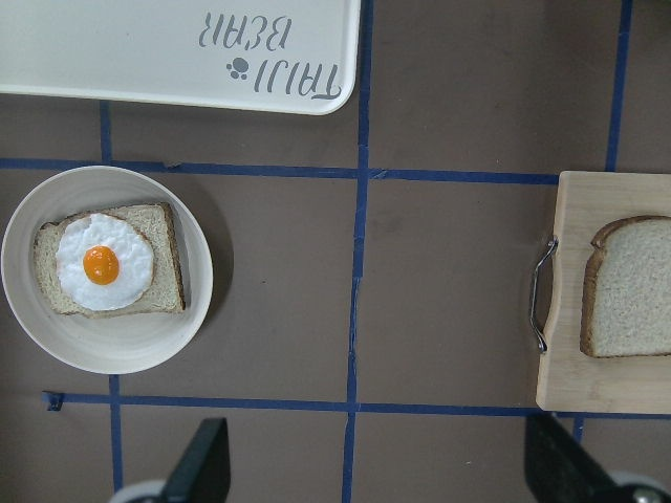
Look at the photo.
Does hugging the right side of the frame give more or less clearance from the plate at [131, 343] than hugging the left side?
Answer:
more
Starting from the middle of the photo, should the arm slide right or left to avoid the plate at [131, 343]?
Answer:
right
